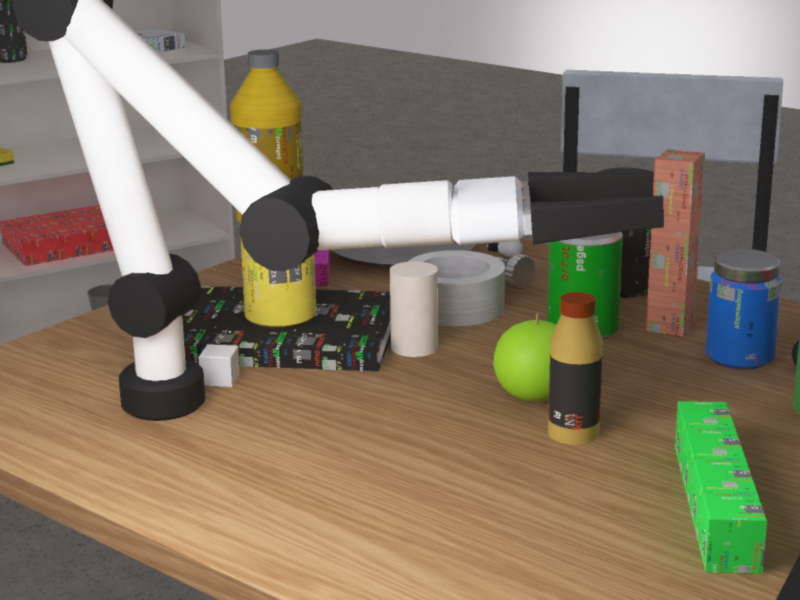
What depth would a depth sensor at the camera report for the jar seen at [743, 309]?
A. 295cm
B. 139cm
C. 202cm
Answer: B.
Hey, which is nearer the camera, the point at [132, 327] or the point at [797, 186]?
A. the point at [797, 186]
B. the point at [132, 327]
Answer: B.
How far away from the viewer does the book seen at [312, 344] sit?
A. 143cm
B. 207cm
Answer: A.
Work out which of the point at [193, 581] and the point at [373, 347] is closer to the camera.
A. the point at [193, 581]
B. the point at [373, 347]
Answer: A.
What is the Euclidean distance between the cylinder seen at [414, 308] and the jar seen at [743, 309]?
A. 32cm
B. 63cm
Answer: A.
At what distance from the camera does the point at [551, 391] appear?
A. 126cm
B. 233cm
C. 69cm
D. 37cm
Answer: A.
